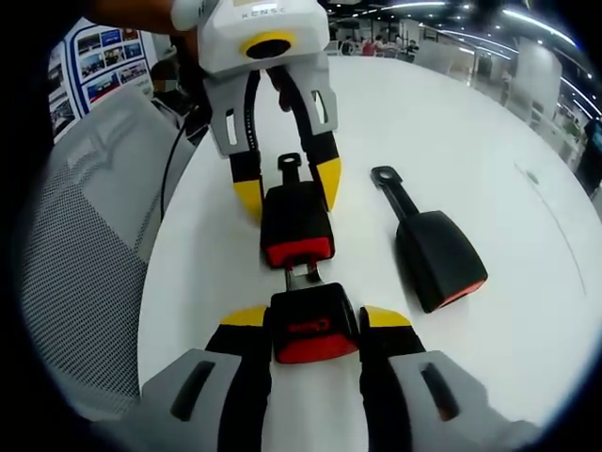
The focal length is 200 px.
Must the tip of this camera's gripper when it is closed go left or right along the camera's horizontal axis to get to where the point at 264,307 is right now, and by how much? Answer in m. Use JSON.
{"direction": "left", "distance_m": 0.028}

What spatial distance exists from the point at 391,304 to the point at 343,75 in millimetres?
729

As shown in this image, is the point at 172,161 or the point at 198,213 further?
the point at 172,161

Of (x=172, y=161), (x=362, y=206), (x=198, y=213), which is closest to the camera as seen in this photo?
(x=362, y=206)

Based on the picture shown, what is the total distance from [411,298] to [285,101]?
0.587 ft

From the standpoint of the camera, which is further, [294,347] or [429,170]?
[429,170]

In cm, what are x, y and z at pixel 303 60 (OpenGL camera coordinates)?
(-0.3, 11.3, -10.6)

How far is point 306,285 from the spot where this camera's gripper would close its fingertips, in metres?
0.020

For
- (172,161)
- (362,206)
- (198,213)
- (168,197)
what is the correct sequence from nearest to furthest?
1. (362,206)
2. (198,213)
3. (168,197)
4. (172,161)

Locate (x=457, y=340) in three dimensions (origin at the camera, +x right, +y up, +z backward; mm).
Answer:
(107, -84, -91)

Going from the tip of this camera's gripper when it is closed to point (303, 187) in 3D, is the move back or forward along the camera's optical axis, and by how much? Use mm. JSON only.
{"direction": "forward", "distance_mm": 40}

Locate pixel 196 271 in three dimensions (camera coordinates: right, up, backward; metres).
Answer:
(-0.099, -0.044, -0.153)

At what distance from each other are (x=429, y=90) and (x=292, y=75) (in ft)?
1.984

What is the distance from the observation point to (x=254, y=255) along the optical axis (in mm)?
158

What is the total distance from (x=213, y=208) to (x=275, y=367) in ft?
0.550

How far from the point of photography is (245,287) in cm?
14.0

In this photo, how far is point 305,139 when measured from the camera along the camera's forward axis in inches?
5.67

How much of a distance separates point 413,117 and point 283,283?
1.182 feet

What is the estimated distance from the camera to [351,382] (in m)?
0.091

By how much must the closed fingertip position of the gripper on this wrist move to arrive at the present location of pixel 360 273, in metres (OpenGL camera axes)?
(0.035, 0.024, -0.012)

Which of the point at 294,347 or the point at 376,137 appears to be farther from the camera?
the point at 376,137

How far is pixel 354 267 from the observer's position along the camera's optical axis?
0.141 meters

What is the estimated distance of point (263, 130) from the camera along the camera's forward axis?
0.305m

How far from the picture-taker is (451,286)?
91 millimetres

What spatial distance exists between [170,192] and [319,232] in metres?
0.246

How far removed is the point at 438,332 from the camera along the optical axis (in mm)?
99

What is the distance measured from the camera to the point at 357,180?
0.653 ft
